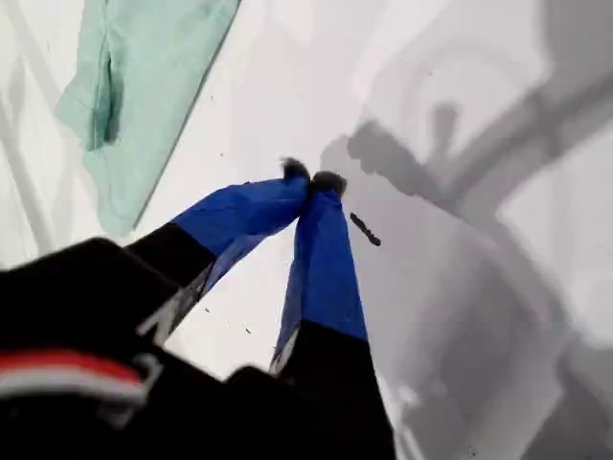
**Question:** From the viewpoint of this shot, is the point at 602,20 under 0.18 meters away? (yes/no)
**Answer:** yes

